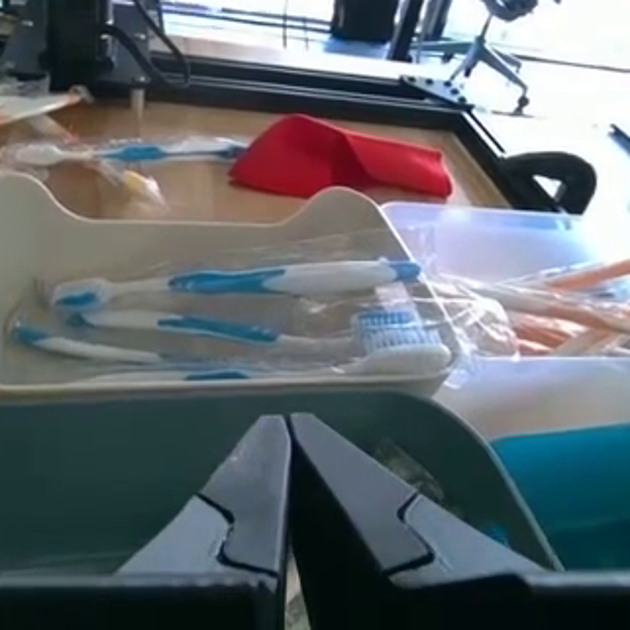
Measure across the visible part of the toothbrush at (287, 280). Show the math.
Real size ≈ 18.2 cm
Endpoints: (51, 295), (421, 272)
Apparent size = √((421 - 51)² + (295 - 272)²) = 371 px
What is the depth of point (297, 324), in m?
0.28
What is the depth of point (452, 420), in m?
0.22
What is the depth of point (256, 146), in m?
0.48
